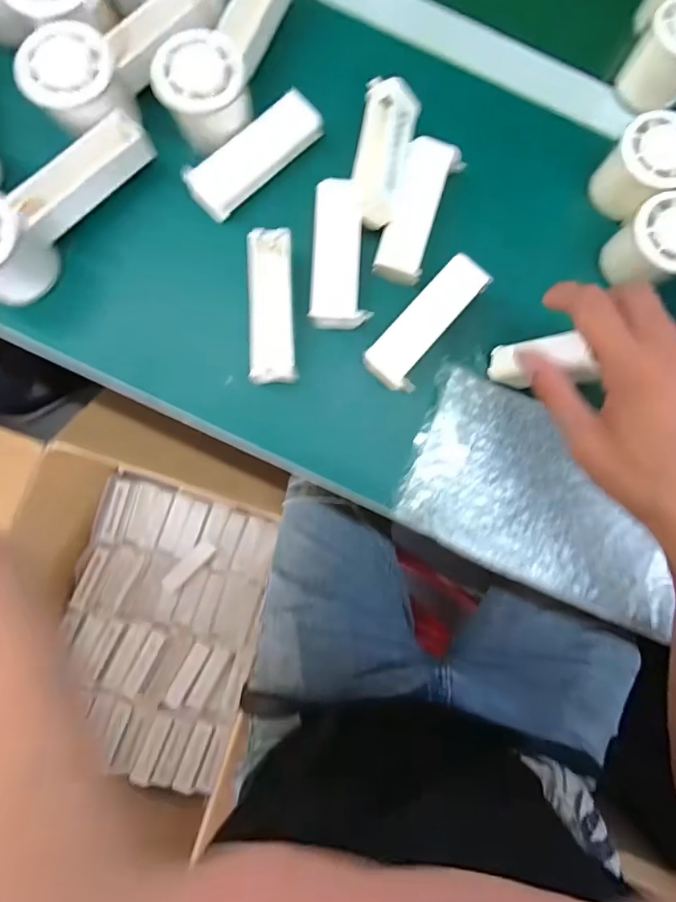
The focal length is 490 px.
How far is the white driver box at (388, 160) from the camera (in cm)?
35.0
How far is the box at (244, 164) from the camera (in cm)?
35.3
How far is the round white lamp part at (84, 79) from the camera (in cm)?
33.3
